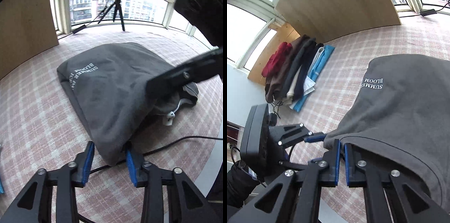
Between pixel column 314, row 115 and the sweatshirt seen at column 421, row 110, the one more in the foreground is the sweatshirt seen at column 421, row 110.
Along the camera's viewing axis, pixel column 372, row 83 is 18.9cm out.
A string stretched from the sweatshirt seen at column 421, row 110 to pixel column 314, row 115 would measure 25.1cm.
